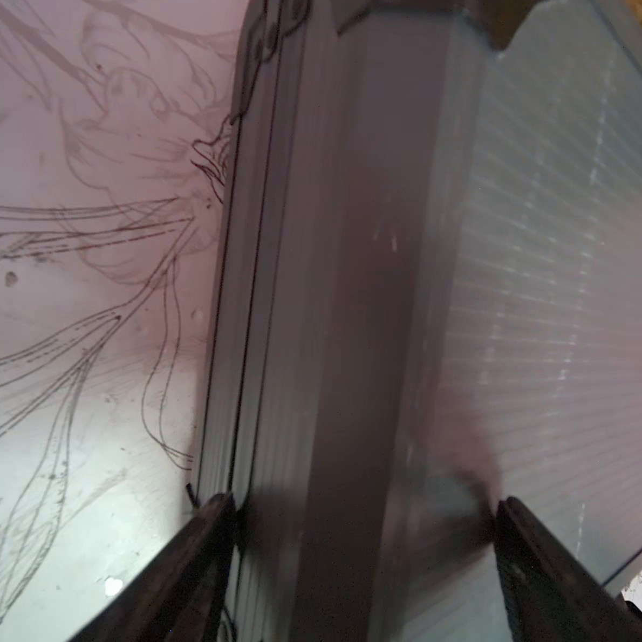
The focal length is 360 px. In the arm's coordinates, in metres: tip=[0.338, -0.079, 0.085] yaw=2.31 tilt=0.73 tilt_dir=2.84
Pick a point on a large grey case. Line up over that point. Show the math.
Large grey case: at (483, 220)
Going straight down, the gripper lands at: (368, 516)
Gap right in the picture ≈ 0.012 m
Gap up in the picture ≈ 0.070 m
Picture right, in the arm's axes = (cos(yaw), sin(yaw)) = (cos(2.31), sin(2.31)) = (-0.674, 0.739)
Picture up, in the arm's axes = (-sin(yaw), cos(yaw)) = (-0.739, -0.674)
Move = gap right × picture right + gap up × picture up = 0.012 × (-0.674, 0.739) + 0.070 × (-0.739, -0.674) = (-0.060, -0.038) m
Goal = tip + move = (0.338, -0.079) + (-0.060, -0.038) = (0.278, -0.117) m
Length of the move = √((-0.060)² + (-0.038)²) = 0.071 m
Lined up before the move (within 0.02 m)? 0.071 ≥ 0.02, so no
